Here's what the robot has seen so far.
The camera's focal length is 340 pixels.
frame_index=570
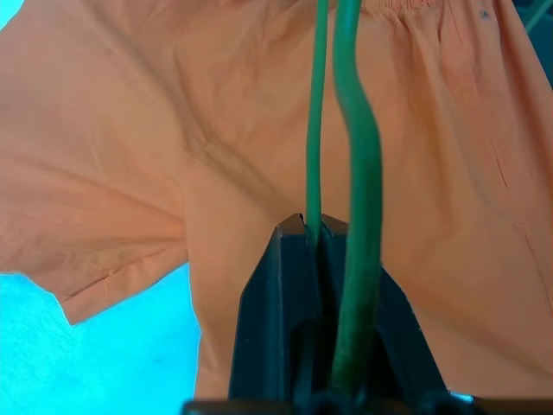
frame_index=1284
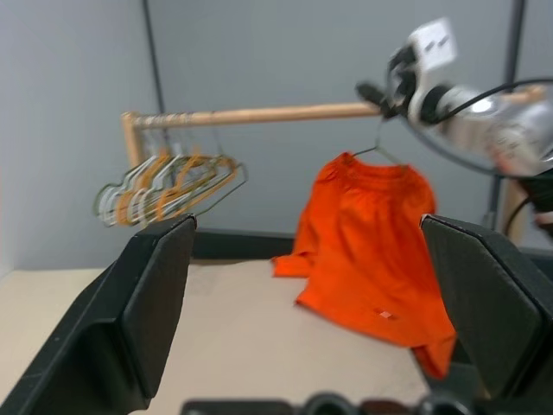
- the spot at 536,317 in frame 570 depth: 19.0 centimetres
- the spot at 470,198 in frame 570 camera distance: 21.0 centimetres
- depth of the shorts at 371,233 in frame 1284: 63.8 centimetres
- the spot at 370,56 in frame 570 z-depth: 24.7 centimetres
